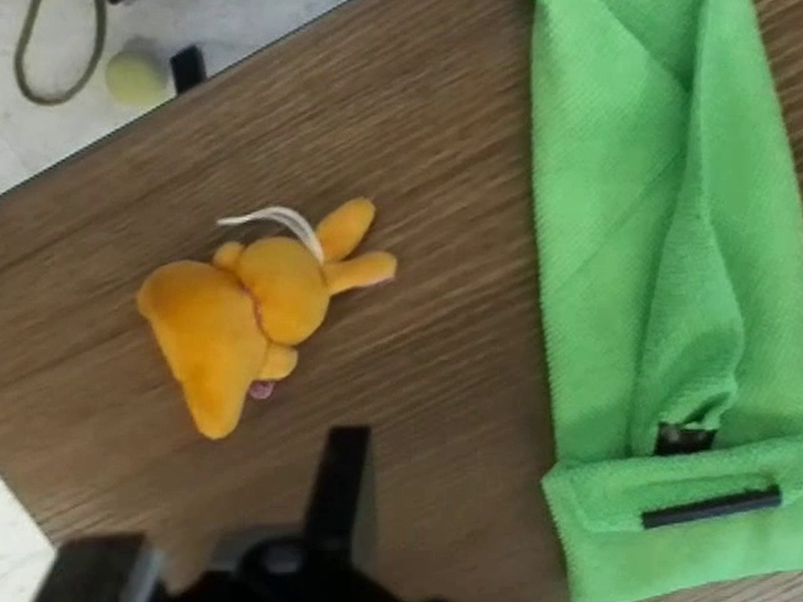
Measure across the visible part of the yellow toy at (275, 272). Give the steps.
Actual span ≈ 8.4 cm
Edge pixels: (172, 370), (352, 200)
Apparent span = √((352 − 172)² + (370 − 200)²) = 248 px
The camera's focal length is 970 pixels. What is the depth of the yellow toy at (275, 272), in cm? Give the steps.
Depth = focal length × actual span / apparent span = 970 × 8.4 / 248 = 32.9 cm
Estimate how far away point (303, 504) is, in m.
0.377
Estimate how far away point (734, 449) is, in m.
0.349
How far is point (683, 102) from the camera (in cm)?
32.1
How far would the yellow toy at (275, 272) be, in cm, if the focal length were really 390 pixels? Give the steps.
Depth = focal length × actual span / apparent span = 390 × 8.4 / 248 = 13.2 cm
